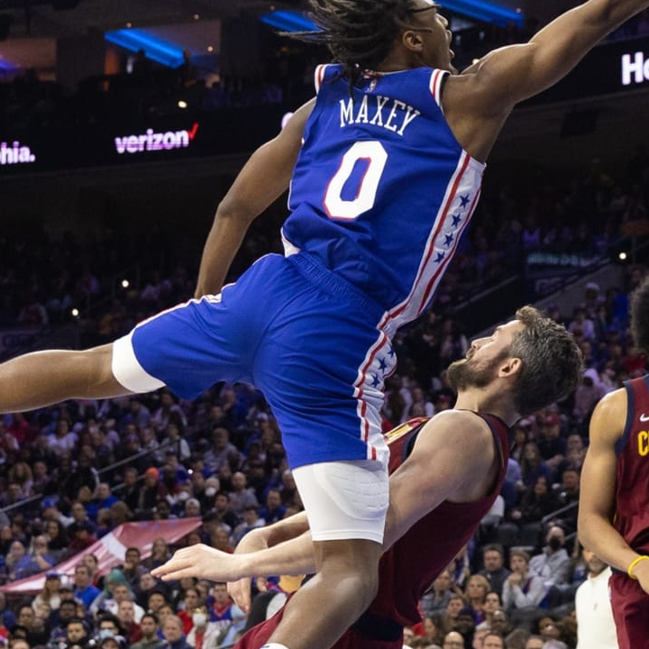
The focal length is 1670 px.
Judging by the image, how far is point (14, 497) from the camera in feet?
81.3

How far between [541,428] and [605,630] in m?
9.37

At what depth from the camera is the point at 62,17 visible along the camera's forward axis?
3408 cm

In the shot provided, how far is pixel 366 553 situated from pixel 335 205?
3.44 feet

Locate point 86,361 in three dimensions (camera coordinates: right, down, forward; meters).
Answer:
(-0.71, 0.11, 5.01)

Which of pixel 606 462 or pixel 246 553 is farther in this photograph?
pixel 606 462

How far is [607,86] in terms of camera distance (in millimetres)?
25779

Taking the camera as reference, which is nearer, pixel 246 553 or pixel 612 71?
pixel 246 553

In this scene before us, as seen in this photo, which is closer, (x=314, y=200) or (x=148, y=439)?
(x=314, y=200)

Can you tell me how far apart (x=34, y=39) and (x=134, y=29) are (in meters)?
2.61

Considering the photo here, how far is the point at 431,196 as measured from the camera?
5.05m

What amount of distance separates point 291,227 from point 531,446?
14.0 m

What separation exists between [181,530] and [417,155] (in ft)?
51.5

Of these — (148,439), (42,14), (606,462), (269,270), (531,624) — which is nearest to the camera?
(269,270)

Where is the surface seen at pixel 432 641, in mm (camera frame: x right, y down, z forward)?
(896, 2635, 13916)

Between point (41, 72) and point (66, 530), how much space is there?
17638mm

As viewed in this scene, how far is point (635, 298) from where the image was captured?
736cm

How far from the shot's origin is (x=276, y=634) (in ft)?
15.5

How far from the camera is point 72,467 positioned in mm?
25249

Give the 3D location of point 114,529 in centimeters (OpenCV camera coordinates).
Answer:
(-267, 261, 2134)

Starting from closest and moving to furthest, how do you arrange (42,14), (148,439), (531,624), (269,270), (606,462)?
(269,270)
(606,462)
(531,624)
(148,439)
(42,14)

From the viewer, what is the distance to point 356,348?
4.93 m

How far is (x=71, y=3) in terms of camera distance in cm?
3104
